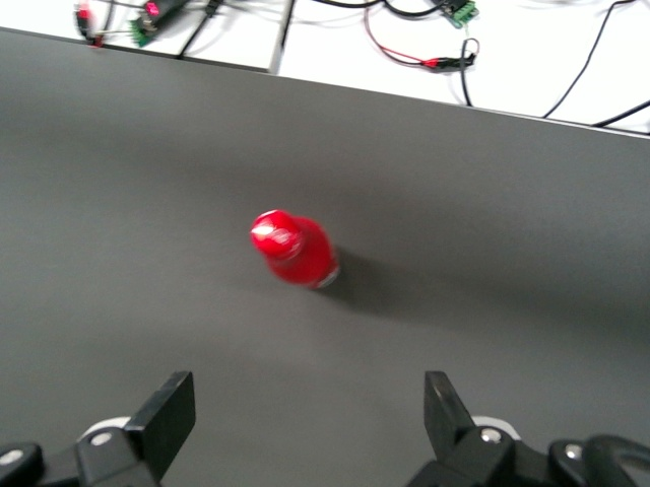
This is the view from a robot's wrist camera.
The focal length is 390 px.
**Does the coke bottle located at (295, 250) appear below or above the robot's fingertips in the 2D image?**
above

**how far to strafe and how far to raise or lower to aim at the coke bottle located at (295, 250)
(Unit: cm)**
1.2 centimeters to the left, then 3.8 centimeters up

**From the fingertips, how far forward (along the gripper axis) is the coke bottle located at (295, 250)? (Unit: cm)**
9.0 centimeters

